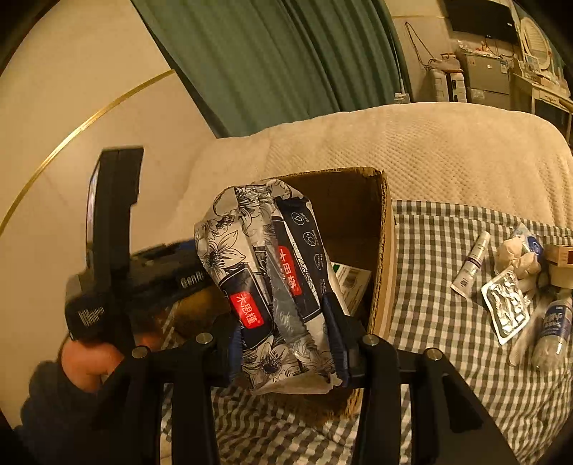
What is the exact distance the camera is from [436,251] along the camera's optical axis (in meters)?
0.29

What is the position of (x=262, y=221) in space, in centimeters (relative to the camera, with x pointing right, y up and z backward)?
(-1.1, 0.9, -10.7)

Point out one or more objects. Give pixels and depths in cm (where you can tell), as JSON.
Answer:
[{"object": "slim white tube", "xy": [471, 263], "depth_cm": 24.1}, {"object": "foil blister pack", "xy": [507, 308]}, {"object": "grey-and-white checked cloth", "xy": [430, 250], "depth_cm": 29.6}, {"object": "clear plastic bottle", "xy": [552, 329]}]

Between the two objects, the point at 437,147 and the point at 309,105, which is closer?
the point at 437,147

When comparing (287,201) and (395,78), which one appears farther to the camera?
(395,78)

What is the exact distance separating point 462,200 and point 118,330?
474mm

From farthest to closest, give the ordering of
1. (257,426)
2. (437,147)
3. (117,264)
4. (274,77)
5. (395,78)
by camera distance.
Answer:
(395,78) > (274,77) > (437,147) > (257,426) > (117,264)

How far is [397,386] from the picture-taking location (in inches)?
1.99

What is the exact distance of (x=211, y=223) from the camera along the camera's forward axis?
10.6 centimetres

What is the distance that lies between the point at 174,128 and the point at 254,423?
40.06 inches

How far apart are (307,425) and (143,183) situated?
2.858 feet

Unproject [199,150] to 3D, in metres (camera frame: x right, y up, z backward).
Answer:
(-0.394, 0.405, -0.894)

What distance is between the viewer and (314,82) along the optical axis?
69.77 inches

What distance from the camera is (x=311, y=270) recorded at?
11.1 cm

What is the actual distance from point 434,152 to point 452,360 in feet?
1.24

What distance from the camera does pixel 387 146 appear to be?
1.362ft

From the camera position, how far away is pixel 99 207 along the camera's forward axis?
8.4 centimetres

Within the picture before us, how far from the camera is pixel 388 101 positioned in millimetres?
1733
